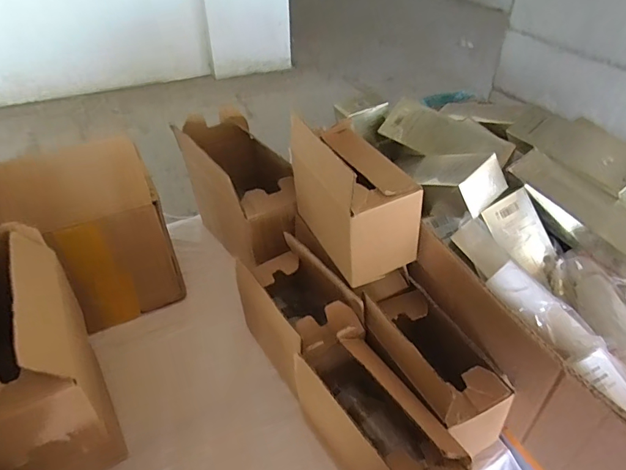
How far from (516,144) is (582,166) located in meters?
0.099

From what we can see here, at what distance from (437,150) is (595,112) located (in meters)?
0.424

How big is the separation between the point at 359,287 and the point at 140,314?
1.272 ft

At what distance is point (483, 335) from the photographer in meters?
0.482

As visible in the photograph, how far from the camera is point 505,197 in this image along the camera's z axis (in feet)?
1.890

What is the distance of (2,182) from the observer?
546mm

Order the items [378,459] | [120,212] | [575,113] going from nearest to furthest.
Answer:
1. [378,459]
2. [120,212]
3. [575,113]

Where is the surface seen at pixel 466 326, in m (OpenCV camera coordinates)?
(0.181, 0.107, 0.502)

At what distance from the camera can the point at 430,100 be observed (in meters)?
1.523

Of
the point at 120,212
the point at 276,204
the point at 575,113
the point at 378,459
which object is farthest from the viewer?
the point at 575,113

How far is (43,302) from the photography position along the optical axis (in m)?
0.419

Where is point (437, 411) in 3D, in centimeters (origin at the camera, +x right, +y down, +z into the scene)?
(13.2, 18.6, 45.4)

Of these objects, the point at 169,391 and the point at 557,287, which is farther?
the point at 169,391

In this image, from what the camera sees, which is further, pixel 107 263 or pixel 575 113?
pixel 575 113

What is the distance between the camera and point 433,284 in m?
0.547

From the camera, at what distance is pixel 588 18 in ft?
2.566

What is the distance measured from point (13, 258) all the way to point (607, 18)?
0.966 meters

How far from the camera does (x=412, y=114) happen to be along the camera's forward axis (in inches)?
25.96

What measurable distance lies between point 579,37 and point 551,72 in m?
0.081

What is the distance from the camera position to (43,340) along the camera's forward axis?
0.390 metres

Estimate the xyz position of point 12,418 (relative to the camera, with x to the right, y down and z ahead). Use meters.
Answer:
(-0.247, 0.152, 0.381)

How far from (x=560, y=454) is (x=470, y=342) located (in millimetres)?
141

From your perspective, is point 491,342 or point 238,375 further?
point 238,375
